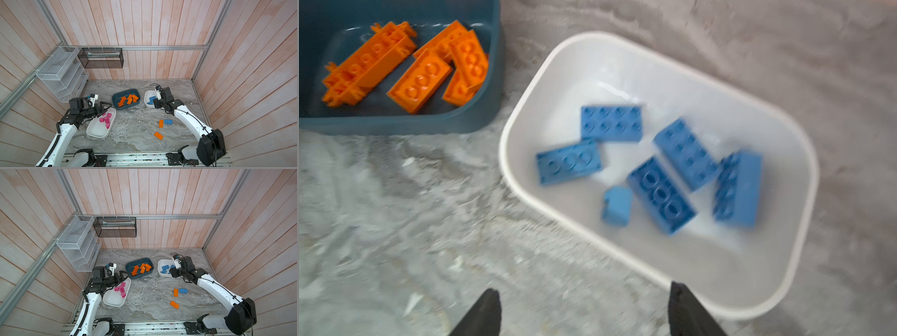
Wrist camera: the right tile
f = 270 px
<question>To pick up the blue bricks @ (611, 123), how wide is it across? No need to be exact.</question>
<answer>around 4 cm</answer>
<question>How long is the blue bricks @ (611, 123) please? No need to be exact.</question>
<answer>around 6 cm</answer>
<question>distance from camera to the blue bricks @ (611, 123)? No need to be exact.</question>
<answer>around 27 cm</answer>
